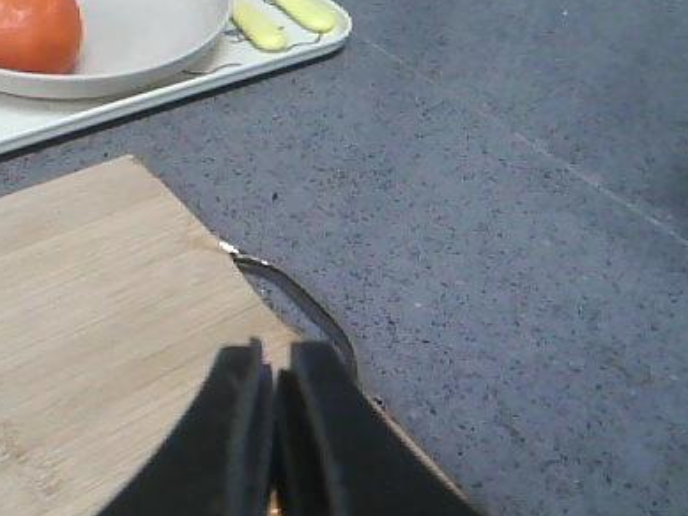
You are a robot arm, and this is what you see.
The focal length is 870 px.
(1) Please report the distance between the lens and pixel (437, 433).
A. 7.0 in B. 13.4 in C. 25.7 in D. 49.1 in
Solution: B. 13.4 in
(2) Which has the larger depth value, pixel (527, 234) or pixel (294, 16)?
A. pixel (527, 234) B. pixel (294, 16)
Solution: B. pixel (294, 16)
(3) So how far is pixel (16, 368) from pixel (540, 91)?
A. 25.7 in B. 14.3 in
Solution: B. 14.3 in
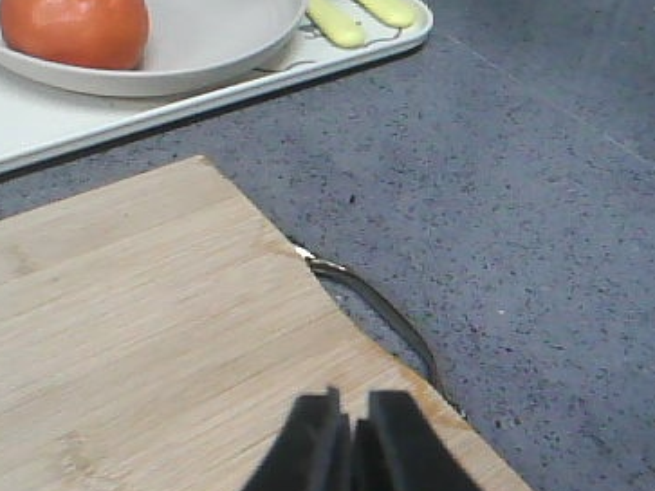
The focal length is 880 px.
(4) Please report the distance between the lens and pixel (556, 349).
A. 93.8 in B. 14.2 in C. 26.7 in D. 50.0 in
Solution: B. 14.2 in
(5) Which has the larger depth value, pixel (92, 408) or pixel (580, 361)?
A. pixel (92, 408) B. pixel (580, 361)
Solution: B. pixel (580, 361)
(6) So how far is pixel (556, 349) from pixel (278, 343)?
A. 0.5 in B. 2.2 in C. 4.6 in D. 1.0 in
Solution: C. 4.6 in
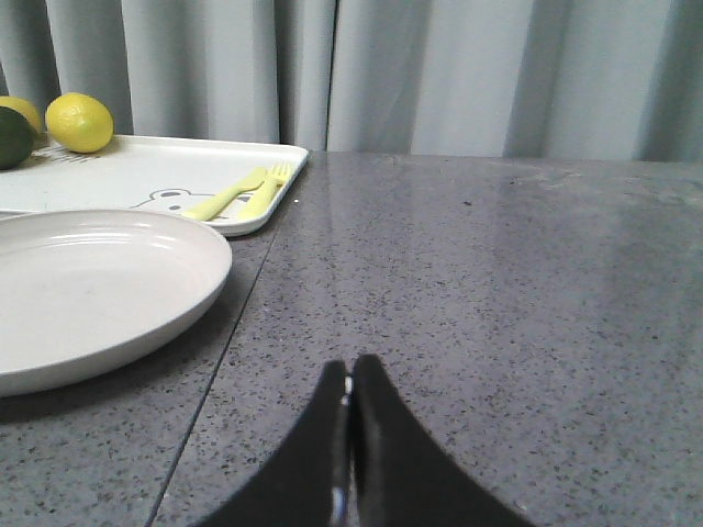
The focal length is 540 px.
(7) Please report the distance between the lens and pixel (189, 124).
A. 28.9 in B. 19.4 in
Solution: A. 28.9 in
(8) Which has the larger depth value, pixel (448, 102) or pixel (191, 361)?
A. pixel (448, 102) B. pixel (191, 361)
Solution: A. pixel (448, 102)
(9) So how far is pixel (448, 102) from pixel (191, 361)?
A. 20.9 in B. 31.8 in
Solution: A. 20.9 in
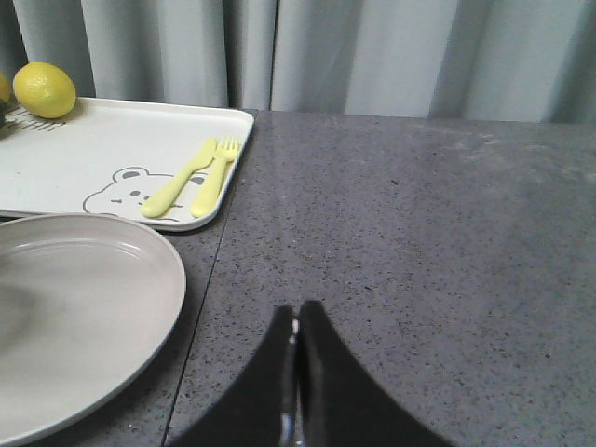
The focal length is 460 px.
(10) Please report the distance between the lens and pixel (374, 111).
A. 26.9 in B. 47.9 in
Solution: A. 26.9 in
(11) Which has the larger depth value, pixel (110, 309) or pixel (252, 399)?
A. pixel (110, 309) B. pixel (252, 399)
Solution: A. pixel (110, 309)
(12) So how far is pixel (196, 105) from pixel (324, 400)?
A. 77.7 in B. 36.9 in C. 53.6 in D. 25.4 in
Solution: D. 25.4 in
